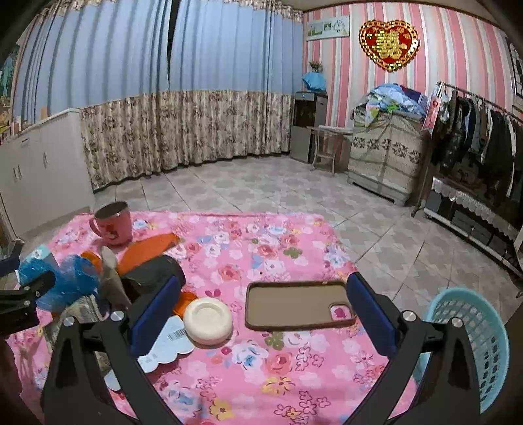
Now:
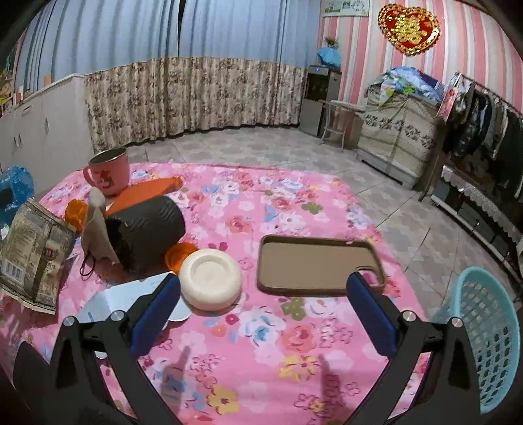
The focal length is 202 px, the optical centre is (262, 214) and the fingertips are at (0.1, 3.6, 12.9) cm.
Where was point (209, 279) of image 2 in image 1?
[207, 321]
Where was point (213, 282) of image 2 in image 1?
[210, 323]
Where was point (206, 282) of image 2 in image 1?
[205, 323]
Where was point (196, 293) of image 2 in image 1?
[198, 332]
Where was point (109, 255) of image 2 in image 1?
[125, 303]
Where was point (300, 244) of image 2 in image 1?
[282, 287]
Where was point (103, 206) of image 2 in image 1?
[117, 265]
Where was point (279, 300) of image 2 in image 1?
[263, 335]
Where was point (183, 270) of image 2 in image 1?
[186, 315]
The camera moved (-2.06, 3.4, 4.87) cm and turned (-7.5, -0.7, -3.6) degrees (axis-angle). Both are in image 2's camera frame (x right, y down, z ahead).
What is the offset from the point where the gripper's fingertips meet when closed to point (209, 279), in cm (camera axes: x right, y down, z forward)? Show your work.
Same point in image 1: (207, 321)
Lens distortion: too large to triangulate
Depth by eye ≈ 16.9 cm
Right of the camera ≈ -4.7 cm
Down from the camera ≈ 5.7 cm
From the fingertips = (right, down, depth) - fingertips = (-4.7, 5.7, 16.9) - (0.1, 3.6, 12.9) = (-4.8, 2.1, 4.0) cm
Would closing now pinch that exact spot? no
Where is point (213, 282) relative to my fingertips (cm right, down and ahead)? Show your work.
Same point in image 1: (210, 323)
Lens distortion: too large to triangulate
Depth by eye ≈ 16.8 cm
Right of the camera ≈ -4.3 cm
Down from the camera ≈ 6.0 cm
From the fingertips = (right, down, depth) - fingertips = (-4.3, 6.0, 16.8) - (0.1, 3.6, 12.9) = (-4.4, 2.4, 3.9) cm
Would closing now pinch that exact spot? no
